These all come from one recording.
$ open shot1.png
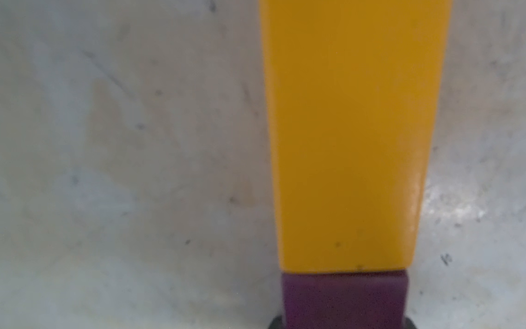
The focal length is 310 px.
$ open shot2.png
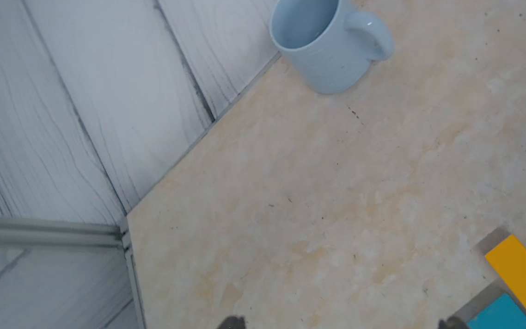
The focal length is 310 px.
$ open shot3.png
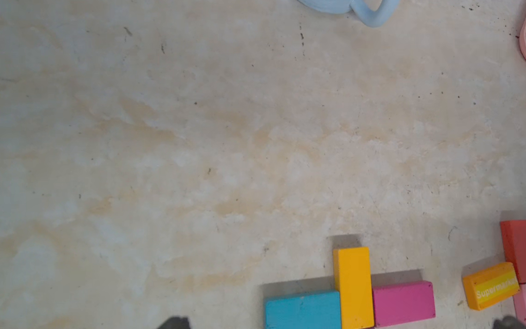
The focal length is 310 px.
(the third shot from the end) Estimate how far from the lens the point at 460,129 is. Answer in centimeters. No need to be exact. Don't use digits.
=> six centimetres
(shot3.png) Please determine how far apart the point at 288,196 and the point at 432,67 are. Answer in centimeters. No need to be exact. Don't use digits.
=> twenty-two centimetres
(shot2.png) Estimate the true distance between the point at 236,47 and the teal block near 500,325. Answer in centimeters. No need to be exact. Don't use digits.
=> forty-two centimetres
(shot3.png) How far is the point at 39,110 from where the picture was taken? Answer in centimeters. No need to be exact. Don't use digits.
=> twenty-six centimetres
